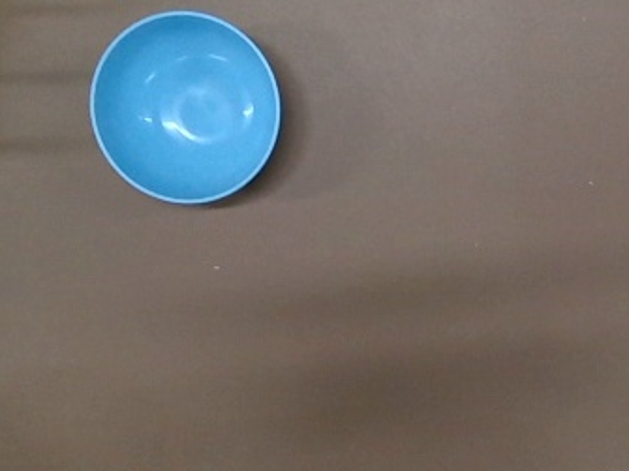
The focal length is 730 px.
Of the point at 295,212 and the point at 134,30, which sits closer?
the point at 134,30

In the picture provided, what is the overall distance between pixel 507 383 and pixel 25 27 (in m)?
0.469

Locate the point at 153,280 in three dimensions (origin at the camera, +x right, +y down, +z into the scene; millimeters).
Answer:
(-126, 36, 603)

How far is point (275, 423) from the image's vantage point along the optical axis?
1.989 ft

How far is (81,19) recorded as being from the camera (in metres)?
0.581

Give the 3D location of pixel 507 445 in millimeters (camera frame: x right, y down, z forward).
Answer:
(158, 172, 581)

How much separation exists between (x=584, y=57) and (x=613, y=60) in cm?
2.2

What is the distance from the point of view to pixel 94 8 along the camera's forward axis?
1.897 ft

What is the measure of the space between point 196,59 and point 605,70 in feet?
1.014

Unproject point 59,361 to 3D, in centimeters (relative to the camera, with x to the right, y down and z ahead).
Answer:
(-20.4, 10.2, 62.4)

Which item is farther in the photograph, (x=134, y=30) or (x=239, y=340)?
(x=239, y=340)

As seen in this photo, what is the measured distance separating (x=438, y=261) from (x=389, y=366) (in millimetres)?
94

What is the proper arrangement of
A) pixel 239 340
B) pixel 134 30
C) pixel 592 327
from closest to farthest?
1. pixel 134 30
2. pixel 592 327
3. pixel 239 340

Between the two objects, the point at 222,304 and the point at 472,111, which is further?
the point at 222,304

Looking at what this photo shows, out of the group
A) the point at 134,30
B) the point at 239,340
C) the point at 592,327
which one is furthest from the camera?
the point at 239,340

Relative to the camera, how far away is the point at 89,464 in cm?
63.4

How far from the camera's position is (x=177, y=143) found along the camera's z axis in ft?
1.879

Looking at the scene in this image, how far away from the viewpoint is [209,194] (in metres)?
0.553

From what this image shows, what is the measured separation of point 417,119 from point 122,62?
218mm

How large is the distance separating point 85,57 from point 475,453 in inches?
17.32

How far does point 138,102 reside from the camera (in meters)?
0.557

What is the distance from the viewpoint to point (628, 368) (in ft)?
1.833

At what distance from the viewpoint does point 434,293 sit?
22.54 inches
